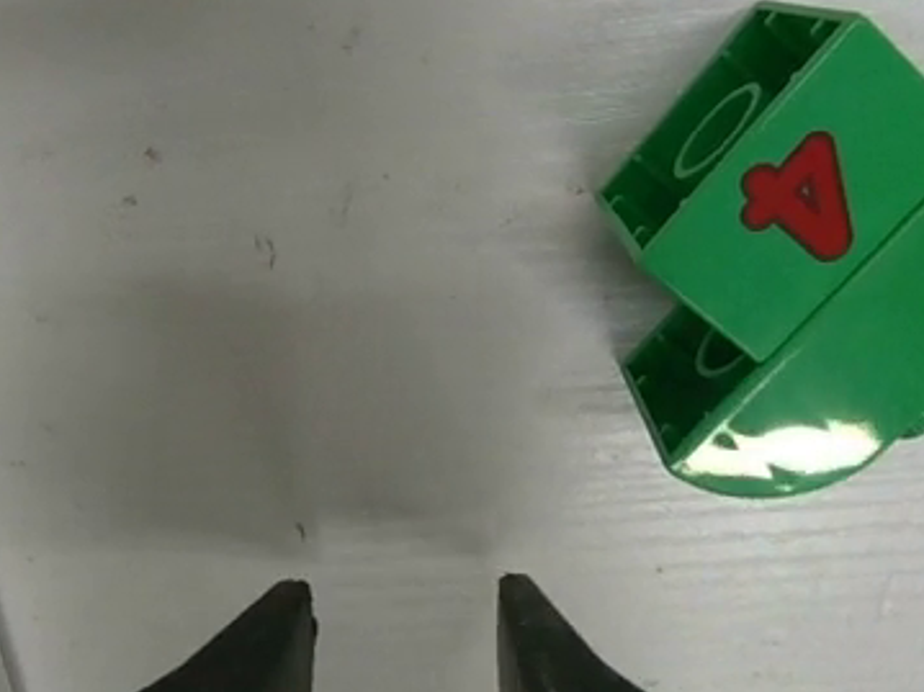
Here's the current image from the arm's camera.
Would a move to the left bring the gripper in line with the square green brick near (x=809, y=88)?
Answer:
Nope
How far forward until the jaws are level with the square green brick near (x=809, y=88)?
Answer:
0.8 cm
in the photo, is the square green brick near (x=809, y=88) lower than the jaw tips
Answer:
Nope
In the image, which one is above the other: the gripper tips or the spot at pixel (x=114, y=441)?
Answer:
The spot at pixel (x=114, y=441)
